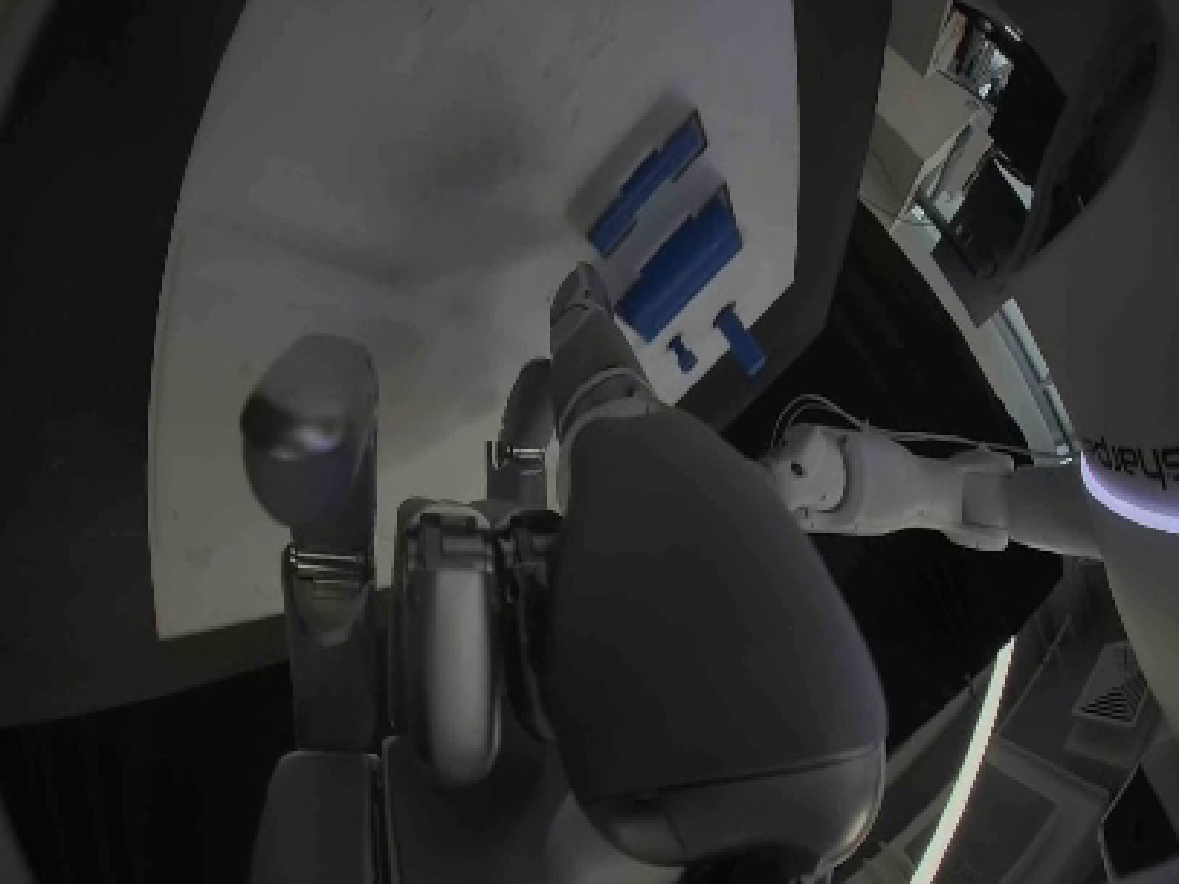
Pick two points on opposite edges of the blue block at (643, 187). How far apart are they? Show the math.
True size ≈ 5.4 cm
Opposite edges: (594, 243), (700, 125)
Size in pixels = √((700 - 594)² + (243 - 125)²) = 159 px
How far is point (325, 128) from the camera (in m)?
0.067
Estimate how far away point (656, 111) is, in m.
0.117
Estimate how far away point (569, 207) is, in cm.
13.1
